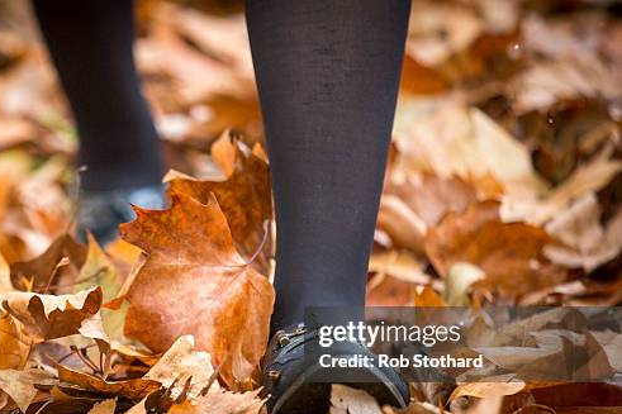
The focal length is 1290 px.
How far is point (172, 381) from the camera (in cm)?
81.5
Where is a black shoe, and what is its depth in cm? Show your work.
Pixel: (305, 384)
Opposite edges: (264, 376), (408, 386)
Apparent span = sqrt((408 - 264)^2 + (386 - 376)^2) = 144 px
Real span: about 8.7 cm
Distance = focal length * real span / apparent span = 1290 * 8.7 / 144 = 77.9 cm
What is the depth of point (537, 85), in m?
1.468
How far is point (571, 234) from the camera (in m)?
1.081
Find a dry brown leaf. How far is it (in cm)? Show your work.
Pixel: (198, 286)
Opposite edges: (150, 210), (248, 382)
Apparent span = sqrt((248 - 150)^2 + (382 - 210)^2) = 198 px
Real span: about 13.0 cm
Distance = focal length * real span / apparent span = 1290 * 13.0 / 198 = 84.7 cm
